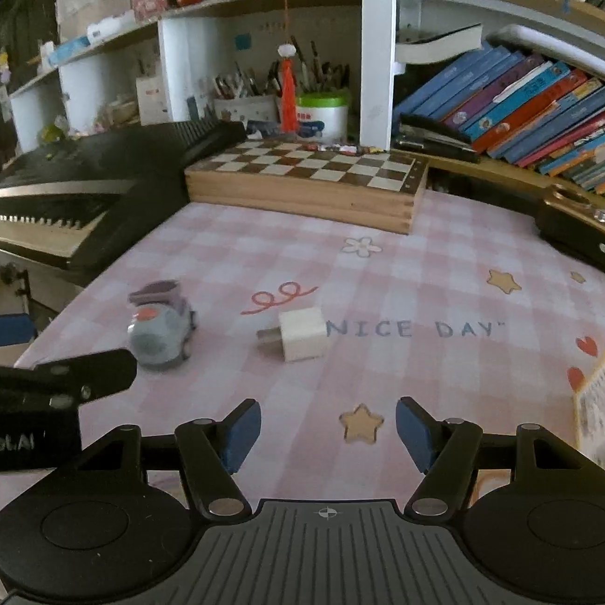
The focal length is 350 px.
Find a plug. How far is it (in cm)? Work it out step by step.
Pixel: (303, 334)
Endpoints: (258, 341), (326, 330)
Size in the image = √((326 − 258)² + (341 − 330)²) = 69 px
Actual size ≈ 4.6 cm
Depth = focal length × actual size / size in the image = 350 × 4.6 / 69 = 23.3 cm
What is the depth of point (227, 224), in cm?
36.6
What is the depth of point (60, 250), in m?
0.33
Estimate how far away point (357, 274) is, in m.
0.30
